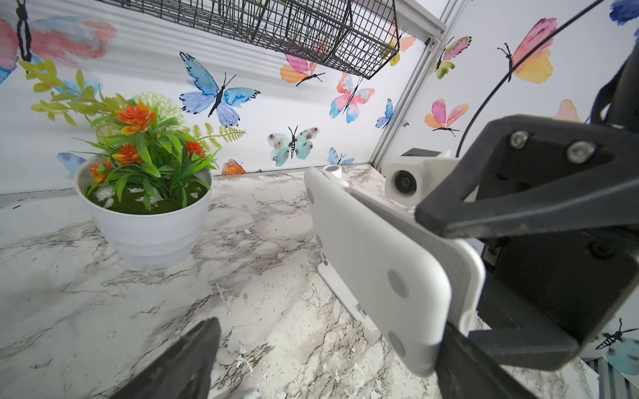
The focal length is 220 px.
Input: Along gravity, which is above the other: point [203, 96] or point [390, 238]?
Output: point [390, 238]
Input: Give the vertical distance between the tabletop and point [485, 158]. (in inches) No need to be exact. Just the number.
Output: 12
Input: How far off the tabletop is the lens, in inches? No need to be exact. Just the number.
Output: 13
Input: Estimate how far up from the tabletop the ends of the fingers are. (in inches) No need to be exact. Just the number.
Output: 9
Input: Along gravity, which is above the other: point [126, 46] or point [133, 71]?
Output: point [126, 46]
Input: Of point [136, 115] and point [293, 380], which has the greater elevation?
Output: point [136, 115]
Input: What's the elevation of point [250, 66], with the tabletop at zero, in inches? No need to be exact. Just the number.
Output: 8
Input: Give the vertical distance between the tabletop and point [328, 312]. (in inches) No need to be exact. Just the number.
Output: 0
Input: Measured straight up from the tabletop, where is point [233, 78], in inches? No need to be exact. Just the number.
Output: 7
